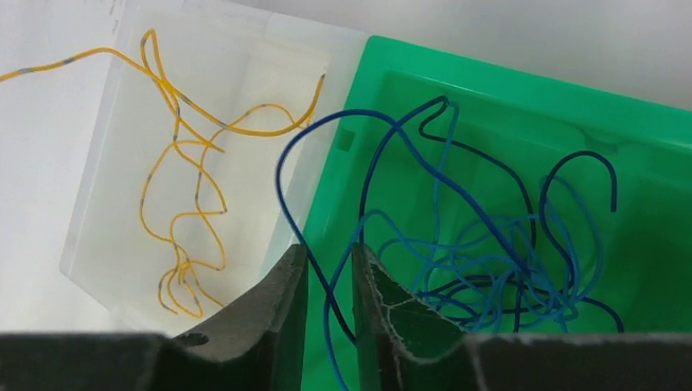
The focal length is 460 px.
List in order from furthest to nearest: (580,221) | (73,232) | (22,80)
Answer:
(22,80), (73,232), (580,221)

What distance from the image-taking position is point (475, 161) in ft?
0.669

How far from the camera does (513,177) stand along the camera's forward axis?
7.75 inches

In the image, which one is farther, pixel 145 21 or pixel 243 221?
pixel 145 21

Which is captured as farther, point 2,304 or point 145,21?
point 2,304

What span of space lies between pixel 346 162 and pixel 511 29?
9.4 centimetres

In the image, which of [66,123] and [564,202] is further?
[66,123]

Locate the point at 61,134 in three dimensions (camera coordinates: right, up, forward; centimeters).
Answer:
(-21.7, 4.7, 34.2)

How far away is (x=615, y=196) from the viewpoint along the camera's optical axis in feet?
0.595

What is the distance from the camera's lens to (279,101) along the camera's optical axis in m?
0.254

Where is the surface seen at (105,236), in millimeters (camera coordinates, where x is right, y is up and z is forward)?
(-170, -29, 318)

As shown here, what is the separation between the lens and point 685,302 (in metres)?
0.172

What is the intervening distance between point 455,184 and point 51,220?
31.2 cm

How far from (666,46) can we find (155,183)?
278mm

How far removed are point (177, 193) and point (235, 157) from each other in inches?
1.99

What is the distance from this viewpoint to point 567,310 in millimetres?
188

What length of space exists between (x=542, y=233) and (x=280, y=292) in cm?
13.4

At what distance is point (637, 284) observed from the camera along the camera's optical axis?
0.590 ft

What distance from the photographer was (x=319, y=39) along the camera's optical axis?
9.63 inches

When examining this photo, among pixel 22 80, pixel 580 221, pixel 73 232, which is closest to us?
pixel 580 221

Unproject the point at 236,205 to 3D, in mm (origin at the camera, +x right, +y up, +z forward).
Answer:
(-64, -6, 265)

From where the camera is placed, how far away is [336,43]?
239 millimetres

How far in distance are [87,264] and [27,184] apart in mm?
98
